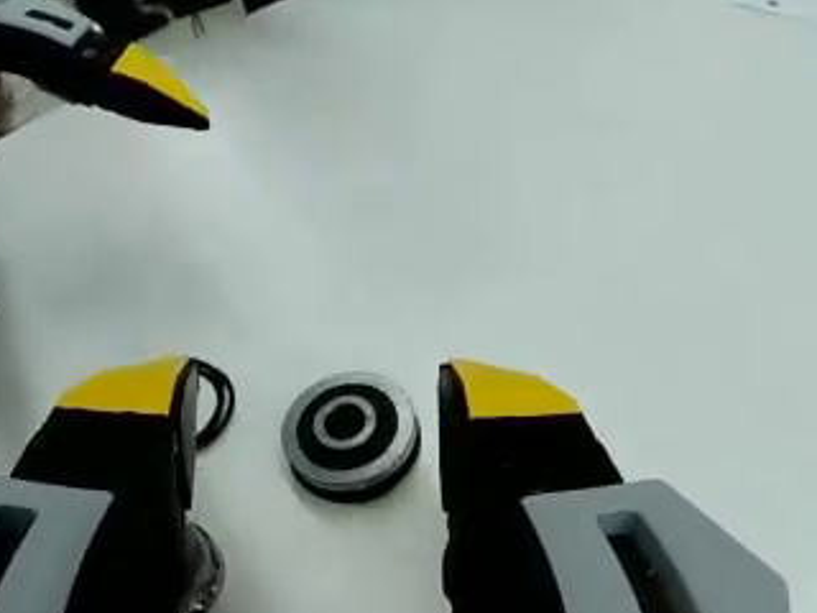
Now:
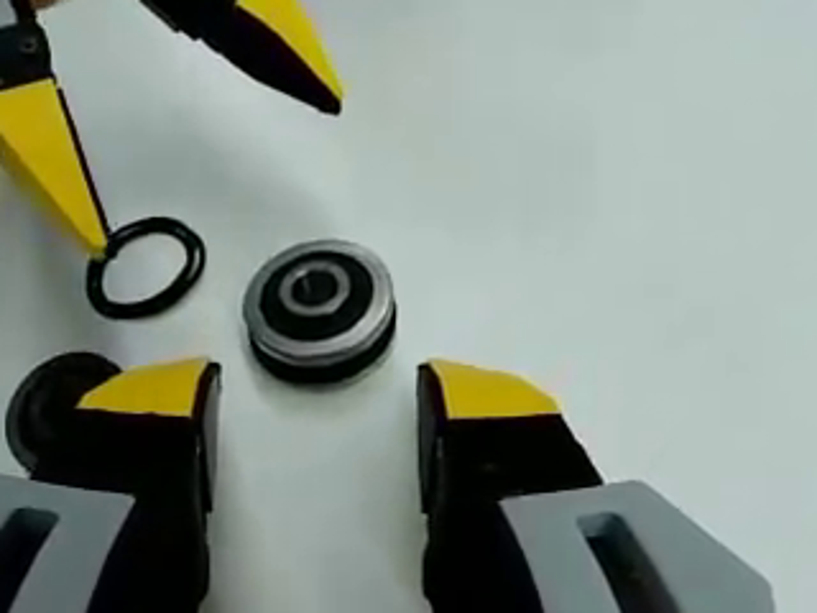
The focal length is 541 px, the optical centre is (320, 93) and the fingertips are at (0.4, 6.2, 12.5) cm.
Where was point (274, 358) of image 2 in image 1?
[314, 485]
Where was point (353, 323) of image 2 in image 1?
[383, 450]
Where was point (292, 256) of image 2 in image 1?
[321, 390]
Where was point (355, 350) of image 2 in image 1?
[386, 473]
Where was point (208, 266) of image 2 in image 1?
[237, 401]
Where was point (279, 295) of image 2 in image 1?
[313, 429]
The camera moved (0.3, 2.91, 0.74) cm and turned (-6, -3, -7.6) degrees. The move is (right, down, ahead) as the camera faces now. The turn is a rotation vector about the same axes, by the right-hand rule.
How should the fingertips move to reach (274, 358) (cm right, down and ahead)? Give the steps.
In image 1: (314, 485)
Lens distortion: too large to triangulate
Estimated depth ≈ 13.1 cm
Right of the camera ≈ -1.2 cm
Down from the camera ≈ 7.0 cm
Offset = (right, down, depth) − fingertips = (-1.2, 7.0, 13.1) − (0.4, 6.2, 12.5) = (-1.6, 0.8, 0.6) cm
Is that point where the fingertips would close? maybe
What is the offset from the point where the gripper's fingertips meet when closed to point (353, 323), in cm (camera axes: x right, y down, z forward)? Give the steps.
In image 1: (383, 450)
Lens distortion: too large to triangulate
Estimated depth ≈ 13.1 cm
Right of the camera ≈ 0.9 cm
Down from the camera ≈ 5.9 cm
Offset = (right, down, depth) − fingertips = (0.9, 5.9, 13.1) − (0.4, 6.2, 12.5) = (0.5, -0.3, 0.6) cm
Is that point where the fingertips would close? maybe
